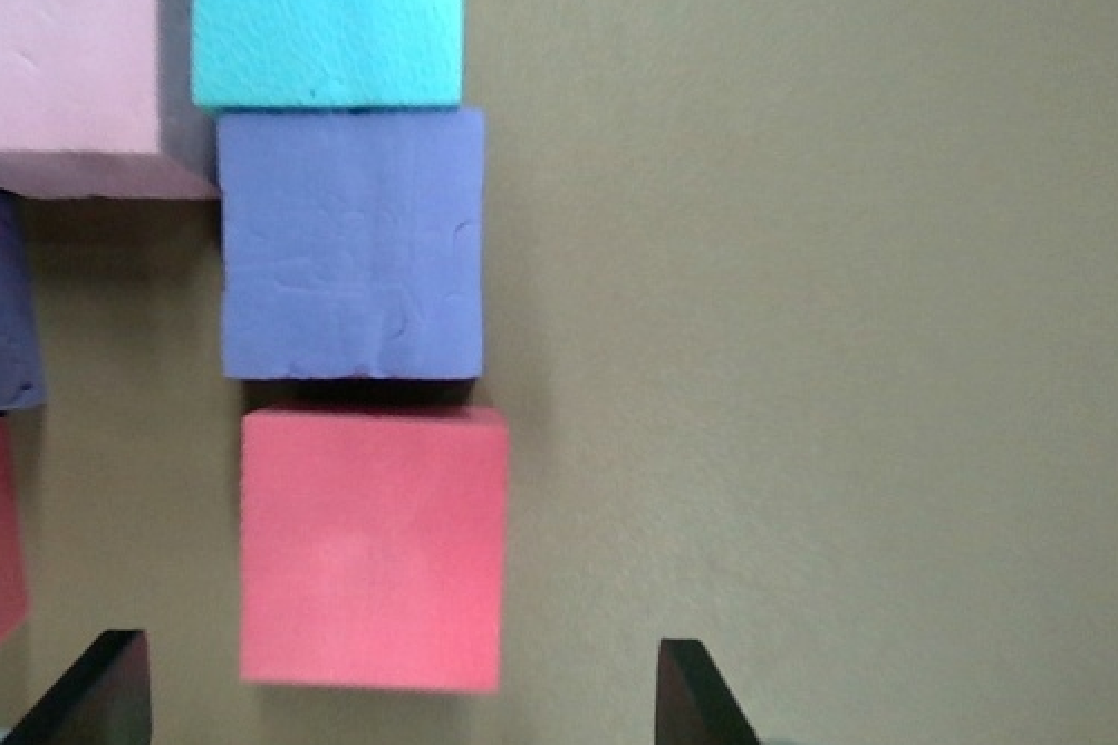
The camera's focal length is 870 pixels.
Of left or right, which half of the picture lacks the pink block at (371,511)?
right
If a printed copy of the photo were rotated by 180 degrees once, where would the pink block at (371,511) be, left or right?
right
